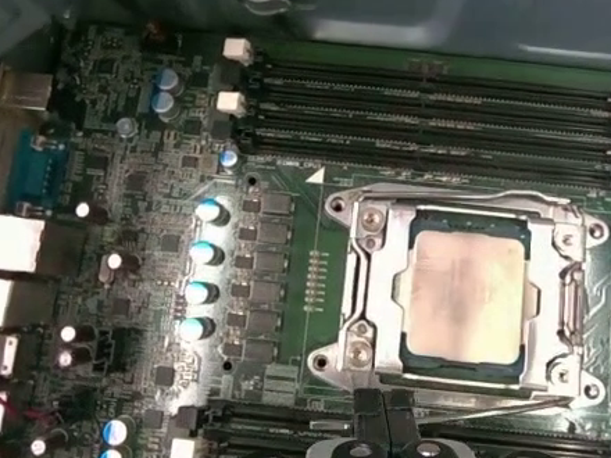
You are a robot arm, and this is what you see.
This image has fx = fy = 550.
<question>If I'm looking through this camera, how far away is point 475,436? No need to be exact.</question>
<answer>7 in.</answer>
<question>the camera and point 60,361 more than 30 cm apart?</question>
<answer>No.</answer>
